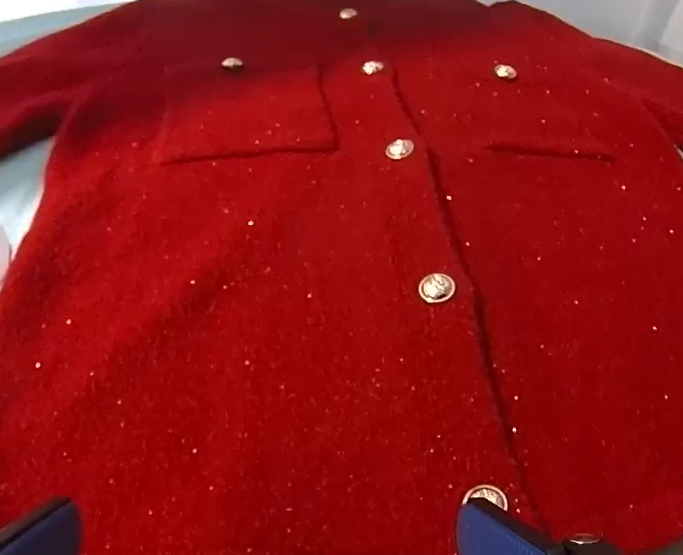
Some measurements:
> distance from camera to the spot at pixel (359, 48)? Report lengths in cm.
49.0cm
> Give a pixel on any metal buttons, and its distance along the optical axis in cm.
(438, 290), 29.4cm
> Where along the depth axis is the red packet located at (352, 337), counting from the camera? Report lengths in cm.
no red packet in view
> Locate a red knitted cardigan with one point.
(265, 282)
